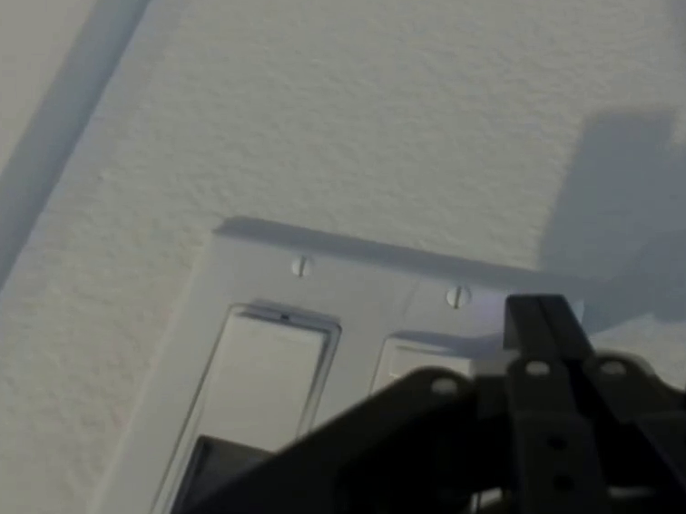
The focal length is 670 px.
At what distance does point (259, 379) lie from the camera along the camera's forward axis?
7.17 inches

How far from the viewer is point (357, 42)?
23.8cm

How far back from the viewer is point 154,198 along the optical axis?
0.733 ft

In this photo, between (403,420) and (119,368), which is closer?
(403,420)

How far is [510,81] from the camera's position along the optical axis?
0.219 m

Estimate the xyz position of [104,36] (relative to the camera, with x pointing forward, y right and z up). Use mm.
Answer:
(250, -84, 79)

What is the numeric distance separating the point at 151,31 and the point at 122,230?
8.4cm

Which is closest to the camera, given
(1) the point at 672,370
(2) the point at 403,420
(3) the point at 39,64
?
(2) the point at 403,420

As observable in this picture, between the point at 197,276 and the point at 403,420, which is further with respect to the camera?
the point at 197,276

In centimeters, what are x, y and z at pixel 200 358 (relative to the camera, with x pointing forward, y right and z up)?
(19.0, -3.9, -2.8)

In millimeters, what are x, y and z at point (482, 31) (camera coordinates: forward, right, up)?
(231, 49, 79)

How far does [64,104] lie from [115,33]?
3.5 centimetres

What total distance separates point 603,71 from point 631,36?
0.018 metres

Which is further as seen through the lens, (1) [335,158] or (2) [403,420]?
(1) [335,158]

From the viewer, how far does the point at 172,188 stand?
224 millimetres

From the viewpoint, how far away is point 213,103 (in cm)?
23.6

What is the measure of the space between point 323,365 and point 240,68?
11.7 cm

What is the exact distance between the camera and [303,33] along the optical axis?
0.244 metres

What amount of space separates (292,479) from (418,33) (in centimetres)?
18.1

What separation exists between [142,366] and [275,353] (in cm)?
4.1

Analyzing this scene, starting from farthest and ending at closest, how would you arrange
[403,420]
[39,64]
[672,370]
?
[39,64] → [672,370] → [403,420]

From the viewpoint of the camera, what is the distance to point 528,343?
5.41 inches

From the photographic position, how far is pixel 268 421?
0.579ft
